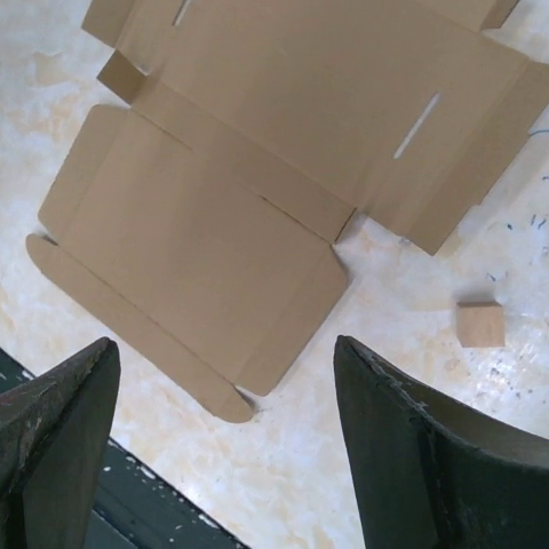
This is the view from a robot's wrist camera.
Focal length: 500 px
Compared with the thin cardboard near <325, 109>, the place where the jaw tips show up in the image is lower.
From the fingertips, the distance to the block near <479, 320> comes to 0.214 meters.
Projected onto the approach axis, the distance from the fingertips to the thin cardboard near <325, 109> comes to 0.231 meters.
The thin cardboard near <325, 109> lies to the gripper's right.
